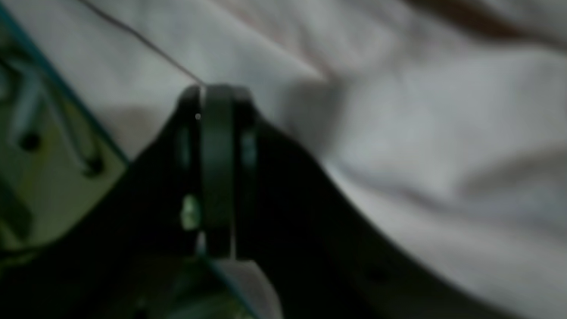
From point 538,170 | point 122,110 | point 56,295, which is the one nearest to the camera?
point 56,295

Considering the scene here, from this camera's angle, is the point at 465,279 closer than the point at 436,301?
No

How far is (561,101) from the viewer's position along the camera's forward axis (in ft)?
0.41

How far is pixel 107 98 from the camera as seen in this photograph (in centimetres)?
19.0

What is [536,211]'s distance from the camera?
127 millimetres

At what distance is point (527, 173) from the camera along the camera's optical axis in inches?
4.97

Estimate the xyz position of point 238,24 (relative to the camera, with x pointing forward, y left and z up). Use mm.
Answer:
(158, 18, 53)

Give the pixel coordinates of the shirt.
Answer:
(499,151)

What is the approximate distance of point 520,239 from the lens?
0.426 feet

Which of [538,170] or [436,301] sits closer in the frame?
[436,301]

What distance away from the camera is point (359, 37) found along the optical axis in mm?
140

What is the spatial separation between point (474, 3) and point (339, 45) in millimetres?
41

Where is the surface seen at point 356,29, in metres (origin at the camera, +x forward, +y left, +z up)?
(0.140, -0.024, 0.044)

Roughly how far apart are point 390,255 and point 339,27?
3.79 inches

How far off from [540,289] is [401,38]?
81mm

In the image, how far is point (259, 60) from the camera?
0.506ft

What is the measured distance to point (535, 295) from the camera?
0.421 feet

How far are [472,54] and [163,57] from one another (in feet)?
0.40
